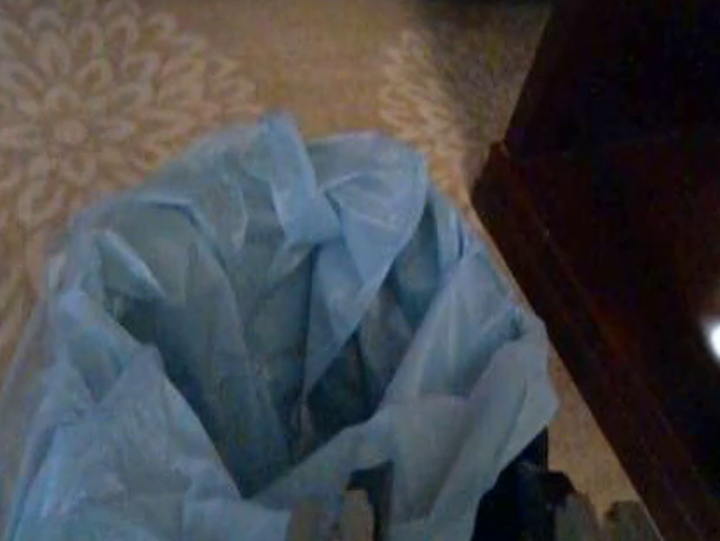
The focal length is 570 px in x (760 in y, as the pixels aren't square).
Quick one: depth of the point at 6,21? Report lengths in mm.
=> Around 729 millimeters
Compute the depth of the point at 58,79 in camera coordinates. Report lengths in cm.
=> Around 70.4 centimeters
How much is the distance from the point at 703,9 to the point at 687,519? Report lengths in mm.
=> Around 500 millimeters
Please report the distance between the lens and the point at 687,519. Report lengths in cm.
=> Around 53.0 centimeters
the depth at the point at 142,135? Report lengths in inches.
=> Around 27.2 inches
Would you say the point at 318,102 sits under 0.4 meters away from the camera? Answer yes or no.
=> No
